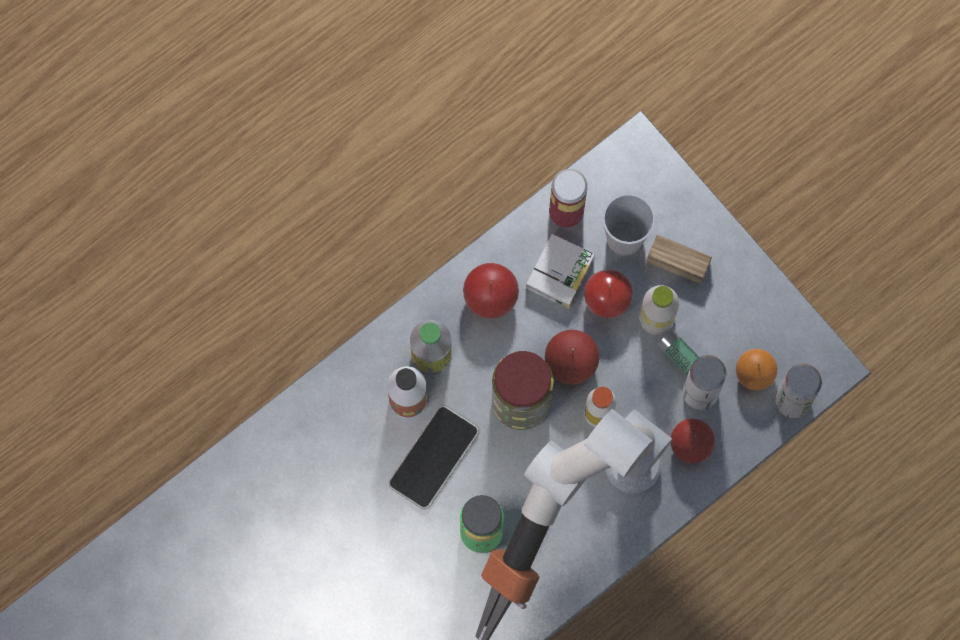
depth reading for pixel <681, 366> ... 3.98 m
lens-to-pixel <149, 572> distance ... 3.92 m
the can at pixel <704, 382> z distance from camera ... 3.86 m
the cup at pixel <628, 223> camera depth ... 4.05 m
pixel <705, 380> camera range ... 3.86 m
